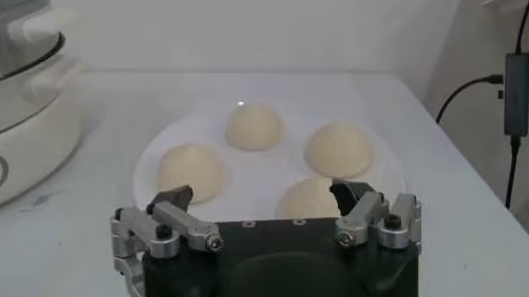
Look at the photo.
The true length of the white handle seen at (44, 86), not its pixel size, is 8 cm.
The white plate seen at (263, 172) sits 45 cm from the camera.
The white handle seen at (44, 86) lies at roughly 40 cm from the camera.
